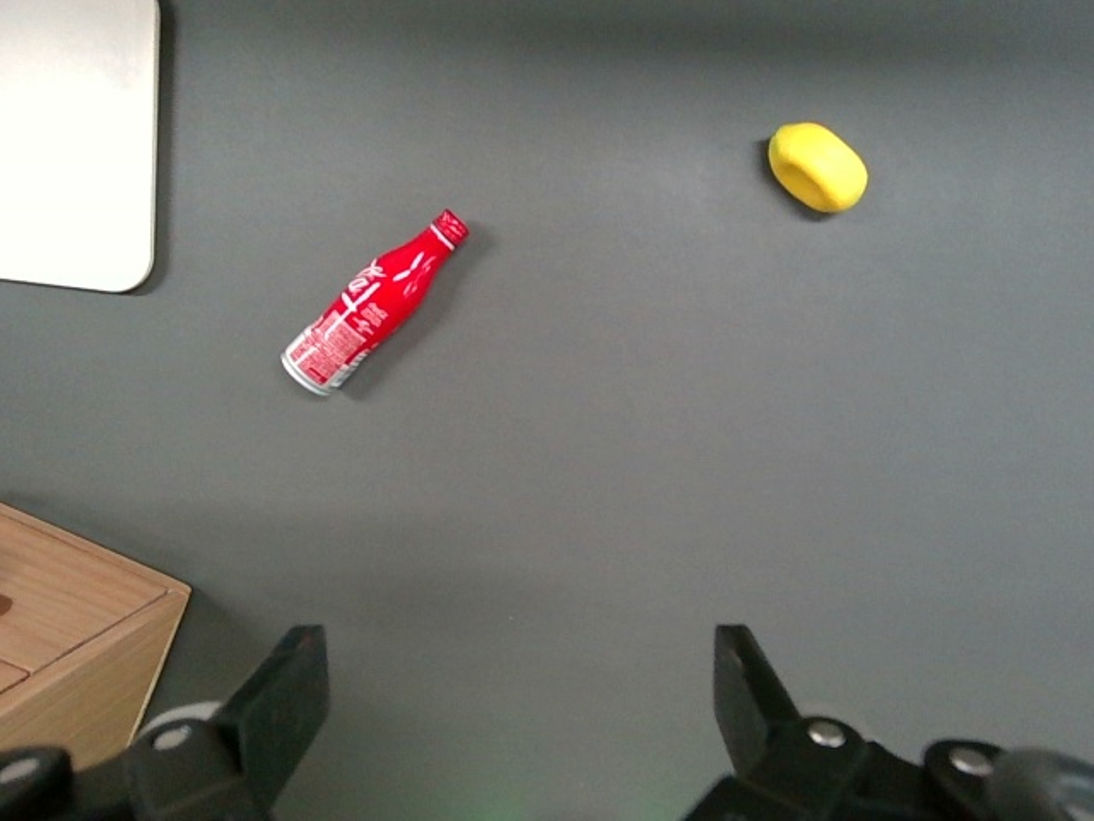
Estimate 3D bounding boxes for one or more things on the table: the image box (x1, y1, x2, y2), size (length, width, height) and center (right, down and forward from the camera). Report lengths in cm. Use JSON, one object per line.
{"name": "yellow lemon", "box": [768, 123, 868, 212], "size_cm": [8.4, 5.1, 4.2], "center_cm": [21.8, -19.9, 53.9]}
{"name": "red bottle", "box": [282, 210, 468, 395], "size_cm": [18.4, 4.9, 5.9], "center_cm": [-13.5, -9.0, 55.1]}

